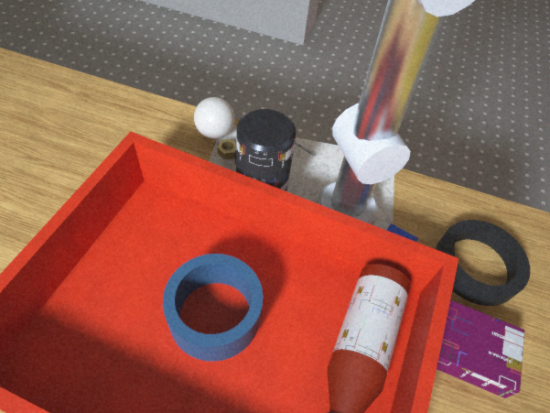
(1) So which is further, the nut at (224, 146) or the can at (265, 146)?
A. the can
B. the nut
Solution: B.
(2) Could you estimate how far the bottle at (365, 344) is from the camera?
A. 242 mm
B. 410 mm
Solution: B.
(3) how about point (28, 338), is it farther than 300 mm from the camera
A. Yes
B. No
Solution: A.
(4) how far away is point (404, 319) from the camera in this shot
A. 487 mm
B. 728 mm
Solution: A.
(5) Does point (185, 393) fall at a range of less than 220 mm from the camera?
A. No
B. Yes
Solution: A.
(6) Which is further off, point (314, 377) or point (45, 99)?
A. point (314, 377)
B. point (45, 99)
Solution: B.
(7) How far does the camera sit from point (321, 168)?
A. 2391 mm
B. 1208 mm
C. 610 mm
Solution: C.
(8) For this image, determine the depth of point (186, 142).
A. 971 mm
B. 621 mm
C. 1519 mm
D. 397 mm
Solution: B.
